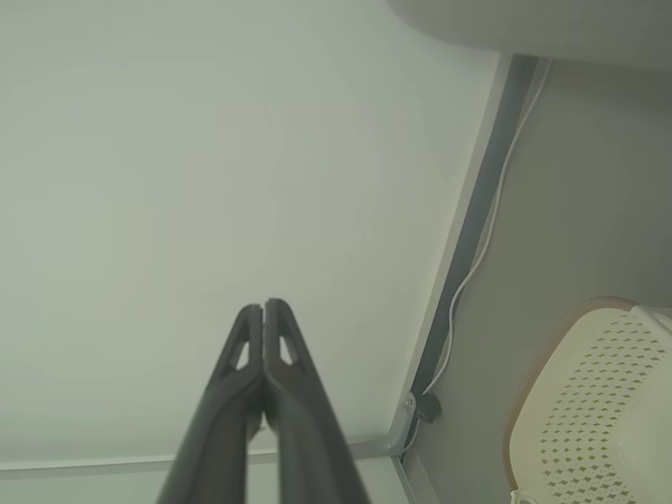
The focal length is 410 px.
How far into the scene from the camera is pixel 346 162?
2.495ft

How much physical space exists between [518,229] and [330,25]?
46.8cm

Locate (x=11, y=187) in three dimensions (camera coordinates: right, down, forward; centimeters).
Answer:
(-53.1, -10.9, 59.0)

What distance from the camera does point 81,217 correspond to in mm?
645

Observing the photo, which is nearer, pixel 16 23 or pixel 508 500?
pixel 16 23

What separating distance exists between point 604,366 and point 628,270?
0.501 feet

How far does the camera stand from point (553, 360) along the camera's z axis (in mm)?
489

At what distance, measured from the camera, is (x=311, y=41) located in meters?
0.660

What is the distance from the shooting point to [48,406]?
2.549 feet

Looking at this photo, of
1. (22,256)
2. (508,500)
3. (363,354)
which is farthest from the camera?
(363,354)

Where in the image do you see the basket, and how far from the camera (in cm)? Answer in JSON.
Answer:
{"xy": [644, 427], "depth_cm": 53.9}

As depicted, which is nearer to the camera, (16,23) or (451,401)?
(16,23)

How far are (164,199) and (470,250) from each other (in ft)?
2.020

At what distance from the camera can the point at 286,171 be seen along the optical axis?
2.398 ft

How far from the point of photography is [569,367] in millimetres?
496

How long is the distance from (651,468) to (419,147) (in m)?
0.569

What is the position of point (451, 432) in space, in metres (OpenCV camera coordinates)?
(0.257, 0.410, 0.963)

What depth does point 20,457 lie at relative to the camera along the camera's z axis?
2.649 feet
